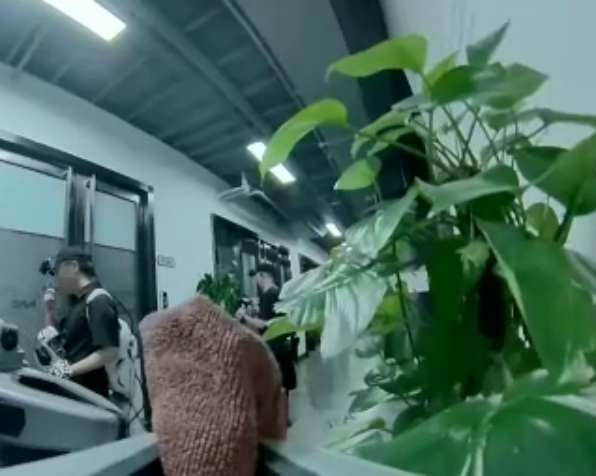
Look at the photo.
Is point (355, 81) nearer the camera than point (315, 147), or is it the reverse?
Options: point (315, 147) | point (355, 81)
point (355, 81)

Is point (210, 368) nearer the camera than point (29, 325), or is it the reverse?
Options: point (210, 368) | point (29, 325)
point (210, 368)

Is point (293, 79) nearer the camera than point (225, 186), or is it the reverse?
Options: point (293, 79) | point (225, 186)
point (293, 79)

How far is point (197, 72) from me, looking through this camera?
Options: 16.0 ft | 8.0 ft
8.0 ft

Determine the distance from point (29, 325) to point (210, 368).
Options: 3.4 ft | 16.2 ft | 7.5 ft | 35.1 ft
7.5 ft

